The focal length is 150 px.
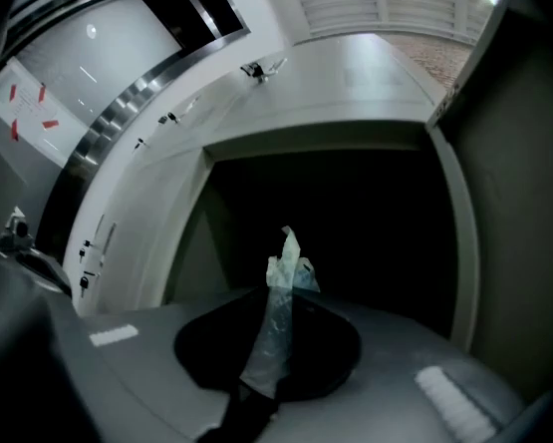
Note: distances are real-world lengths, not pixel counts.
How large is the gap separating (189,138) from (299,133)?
20.6cm

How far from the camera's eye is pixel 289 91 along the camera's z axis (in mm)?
156

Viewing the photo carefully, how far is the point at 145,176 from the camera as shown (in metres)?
0.252

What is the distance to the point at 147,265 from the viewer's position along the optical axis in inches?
5.41

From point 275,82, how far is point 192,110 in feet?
0.868

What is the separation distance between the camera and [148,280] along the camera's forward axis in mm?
134

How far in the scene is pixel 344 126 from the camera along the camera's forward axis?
0.350 ft

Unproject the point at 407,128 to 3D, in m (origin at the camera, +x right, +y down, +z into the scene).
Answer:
(0.105, -0.073, 0.084)

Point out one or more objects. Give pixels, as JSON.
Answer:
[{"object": "packet", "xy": [280, 303]}]

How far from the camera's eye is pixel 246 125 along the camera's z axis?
0.156m

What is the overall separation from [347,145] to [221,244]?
224 millimetres

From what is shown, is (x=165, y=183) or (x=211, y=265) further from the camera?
(x=211, y=265)

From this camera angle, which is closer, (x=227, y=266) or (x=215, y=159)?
(x=215, y=159)

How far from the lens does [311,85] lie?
14.5 cm

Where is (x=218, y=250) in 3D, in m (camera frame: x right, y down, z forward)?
(-0.094, 0.048, 0.235)

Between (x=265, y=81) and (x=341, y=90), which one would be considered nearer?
(x=341, y=90)

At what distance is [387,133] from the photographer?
9.5 centimetres

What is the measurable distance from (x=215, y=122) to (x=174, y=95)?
2.486ft
